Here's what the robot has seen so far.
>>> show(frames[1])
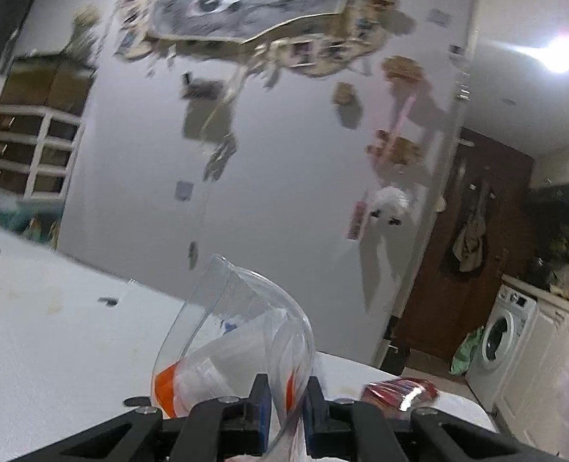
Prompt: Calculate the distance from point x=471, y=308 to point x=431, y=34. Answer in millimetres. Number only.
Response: 2522

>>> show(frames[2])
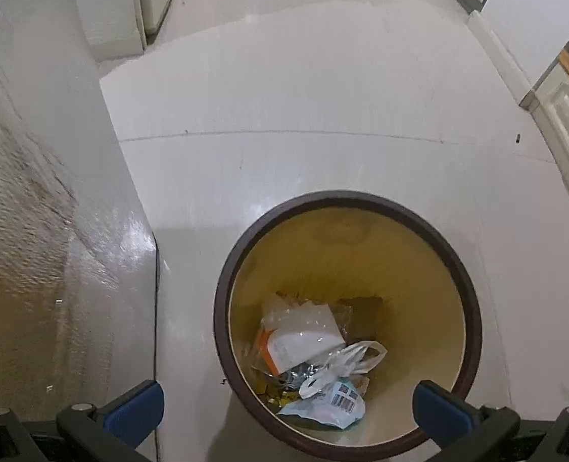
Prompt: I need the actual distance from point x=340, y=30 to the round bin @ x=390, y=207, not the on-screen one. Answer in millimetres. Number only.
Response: 815

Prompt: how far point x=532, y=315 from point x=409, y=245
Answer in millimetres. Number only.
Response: 457

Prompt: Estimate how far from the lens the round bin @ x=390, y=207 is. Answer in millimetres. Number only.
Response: 363

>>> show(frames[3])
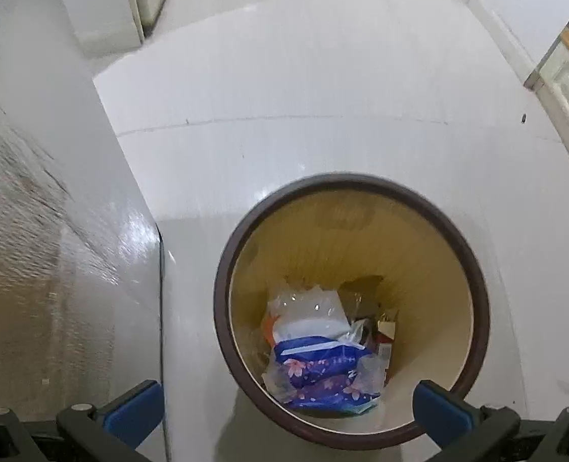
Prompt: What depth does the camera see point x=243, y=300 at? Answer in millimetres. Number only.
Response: 362

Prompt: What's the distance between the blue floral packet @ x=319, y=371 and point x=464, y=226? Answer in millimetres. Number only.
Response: 433

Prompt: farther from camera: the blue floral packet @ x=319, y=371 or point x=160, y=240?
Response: point x=160, y=240

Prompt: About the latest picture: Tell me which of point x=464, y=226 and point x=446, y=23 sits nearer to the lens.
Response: point x=464, y=226

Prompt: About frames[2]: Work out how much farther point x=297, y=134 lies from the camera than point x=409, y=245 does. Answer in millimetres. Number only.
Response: 359

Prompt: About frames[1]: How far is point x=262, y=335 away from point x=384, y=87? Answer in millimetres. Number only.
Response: 966

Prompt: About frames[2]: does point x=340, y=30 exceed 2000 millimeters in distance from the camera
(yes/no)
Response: no

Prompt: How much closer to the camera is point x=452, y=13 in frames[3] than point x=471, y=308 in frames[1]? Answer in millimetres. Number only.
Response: 1782

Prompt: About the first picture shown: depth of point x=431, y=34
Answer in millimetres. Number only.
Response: 917

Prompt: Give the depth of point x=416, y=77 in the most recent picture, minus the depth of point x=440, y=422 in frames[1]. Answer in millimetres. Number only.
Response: 753

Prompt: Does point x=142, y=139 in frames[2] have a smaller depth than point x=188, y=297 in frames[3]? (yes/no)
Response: no

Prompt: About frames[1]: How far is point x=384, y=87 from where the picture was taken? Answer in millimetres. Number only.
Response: 953

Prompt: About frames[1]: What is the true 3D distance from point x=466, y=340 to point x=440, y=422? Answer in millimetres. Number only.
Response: 3046

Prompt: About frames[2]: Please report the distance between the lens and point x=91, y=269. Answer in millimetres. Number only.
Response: 250

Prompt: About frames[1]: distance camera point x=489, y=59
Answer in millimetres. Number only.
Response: 1630

